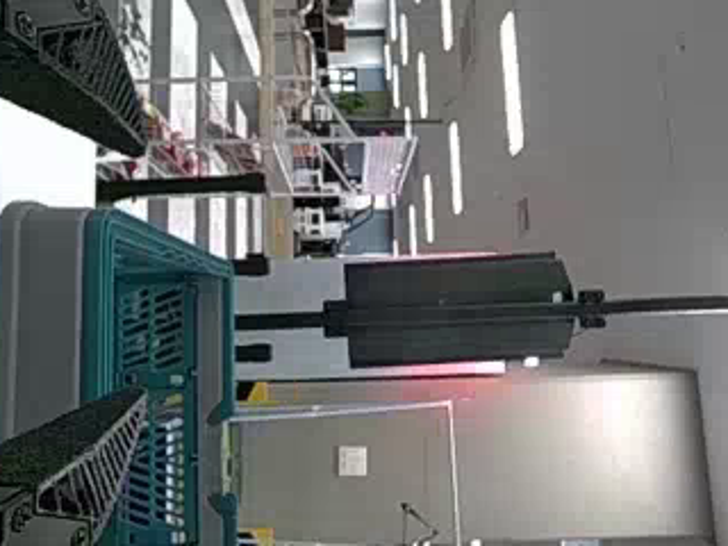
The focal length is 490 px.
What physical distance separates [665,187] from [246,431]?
2294 millimetres

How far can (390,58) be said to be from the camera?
644.5cm

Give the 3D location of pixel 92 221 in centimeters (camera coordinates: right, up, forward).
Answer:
(-15.3, 2.9, 26.8)

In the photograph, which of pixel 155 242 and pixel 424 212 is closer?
pixel 155 242

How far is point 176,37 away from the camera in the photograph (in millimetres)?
3195

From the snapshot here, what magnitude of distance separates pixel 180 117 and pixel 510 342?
8.787ft

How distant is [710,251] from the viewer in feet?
7.075

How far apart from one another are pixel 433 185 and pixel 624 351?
3521mm

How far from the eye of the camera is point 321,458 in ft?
7.128

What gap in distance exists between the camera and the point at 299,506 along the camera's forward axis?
2150 mm

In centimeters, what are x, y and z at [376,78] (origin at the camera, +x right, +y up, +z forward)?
(15.5, 254.5, 643.1)

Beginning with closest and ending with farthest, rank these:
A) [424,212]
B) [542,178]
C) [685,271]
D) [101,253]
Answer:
[101,253], [685,271], [542,178], [424,212]

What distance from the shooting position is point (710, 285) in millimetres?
2161

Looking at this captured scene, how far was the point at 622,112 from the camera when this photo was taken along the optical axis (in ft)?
9.147

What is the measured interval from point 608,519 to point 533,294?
1.294m

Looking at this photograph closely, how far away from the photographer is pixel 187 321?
0.544 metres

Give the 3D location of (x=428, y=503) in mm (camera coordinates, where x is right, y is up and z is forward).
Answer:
(279, -1006, 2159)

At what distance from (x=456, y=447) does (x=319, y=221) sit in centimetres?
371.5

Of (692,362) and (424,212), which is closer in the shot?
(692,362)

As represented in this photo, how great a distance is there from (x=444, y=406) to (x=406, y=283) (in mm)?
869

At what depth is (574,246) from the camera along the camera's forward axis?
3.326 meters

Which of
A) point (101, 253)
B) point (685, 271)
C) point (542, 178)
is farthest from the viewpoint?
point (542, 178)
